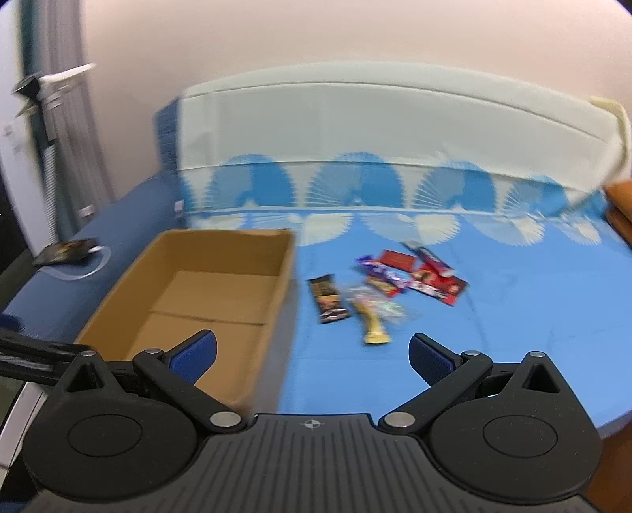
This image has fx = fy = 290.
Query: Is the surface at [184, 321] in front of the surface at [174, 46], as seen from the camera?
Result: yes
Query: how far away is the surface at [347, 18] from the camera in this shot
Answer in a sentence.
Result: From the viewpoint of this photo, the surface at [347, 18] is 64.6 centimetres away.
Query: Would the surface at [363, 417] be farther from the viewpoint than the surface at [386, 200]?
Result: no
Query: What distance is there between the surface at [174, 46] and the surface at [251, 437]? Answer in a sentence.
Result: The actual distance between the surface at [174, 46] and the surface at [251, 437] is close to 109.0 centimetres.
